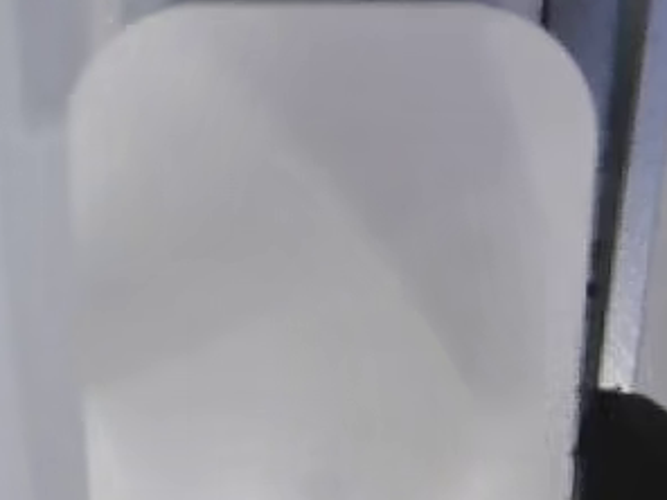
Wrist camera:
From the camera, how far is the point at (370, 311)? Use a full sentence.
The point at (370, 311) sits 154 millimeters from the camera.
From the camera, how far is the point at (429, 278)? Use a full sentence.
The point at (429, 278) sits 153 millimeters from the camera.
From the camera, how far is the eraser seen at (325, 411)? Use a full sentence.
The eraser seen at (325, 411) sits 161 millimeters from the camera.
From the camera, how far is the point at (325, 50)? Use a full sentence.
The point at (325, 50) sits 141 millimeters from the camera.
From the camera, how far is the point at (354, 483)? Use a full sentence.
The point at (354, 483) sits 166 millimeters from the camera.
